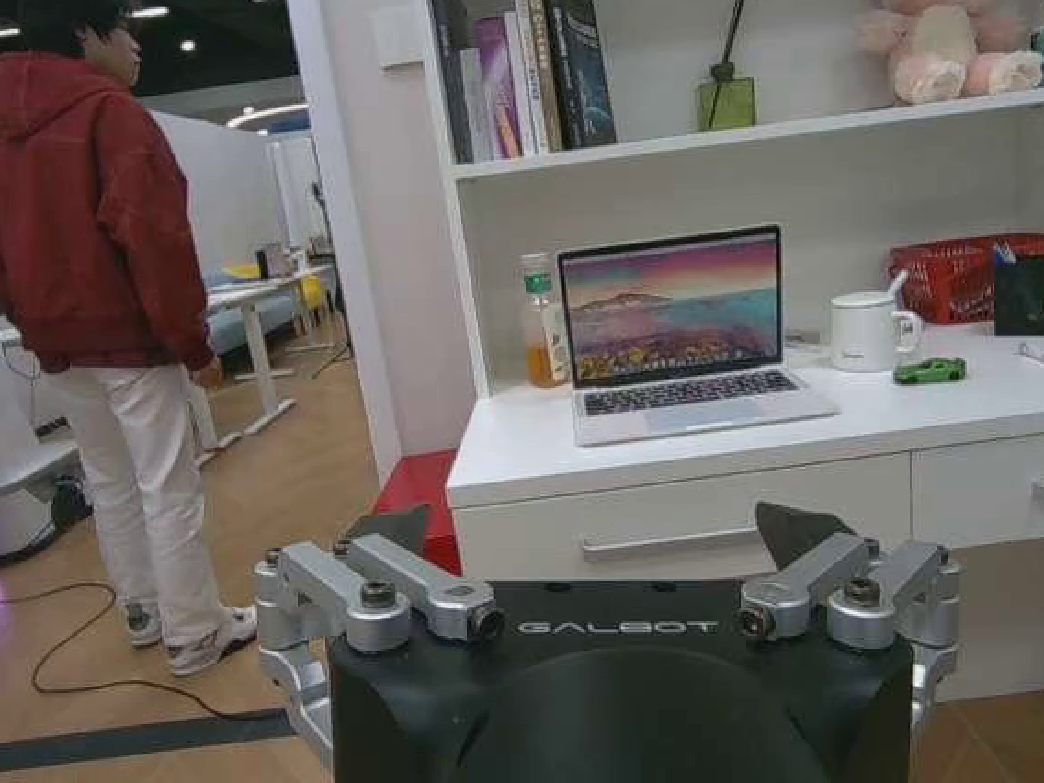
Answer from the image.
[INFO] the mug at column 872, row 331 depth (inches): 37.9
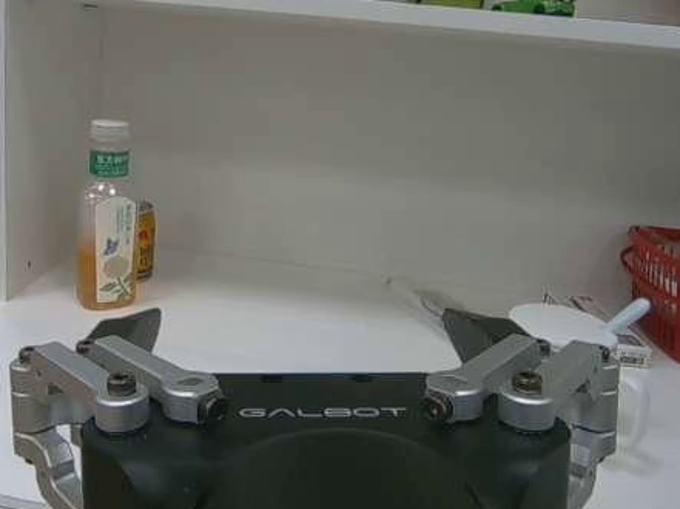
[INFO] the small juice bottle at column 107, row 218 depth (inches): 25.1
